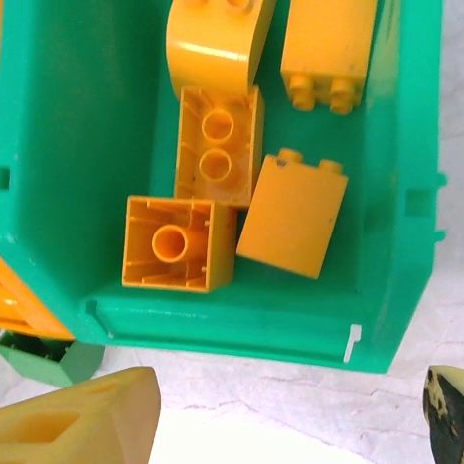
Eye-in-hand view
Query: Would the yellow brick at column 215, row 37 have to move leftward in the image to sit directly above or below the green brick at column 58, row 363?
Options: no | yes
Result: yes
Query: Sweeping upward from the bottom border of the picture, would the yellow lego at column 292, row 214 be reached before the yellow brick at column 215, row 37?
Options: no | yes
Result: yes
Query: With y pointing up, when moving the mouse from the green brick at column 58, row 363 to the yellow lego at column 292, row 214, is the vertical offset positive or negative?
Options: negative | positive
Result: positive
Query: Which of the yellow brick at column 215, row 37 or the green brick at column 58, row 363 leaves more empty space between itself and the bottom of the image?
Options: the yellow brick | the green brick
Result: the yellow brick
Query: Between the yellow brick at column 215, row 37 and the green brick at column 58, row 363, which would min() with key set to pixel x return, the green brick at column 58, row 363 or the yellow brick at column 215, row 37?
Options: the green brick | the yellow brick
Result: the green brick
